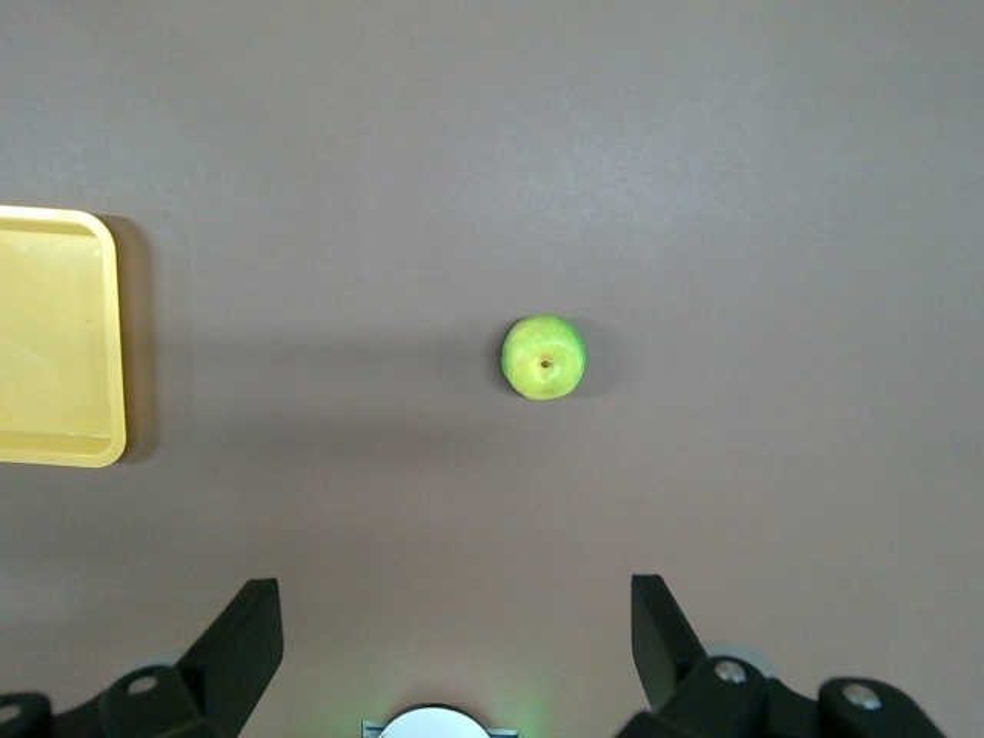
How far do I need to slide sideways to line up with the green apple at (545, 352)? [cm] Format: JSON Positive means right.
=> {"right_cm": 6.0}
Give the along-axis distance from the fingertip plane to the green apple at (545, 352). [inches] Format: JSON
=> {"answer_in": 15.6}
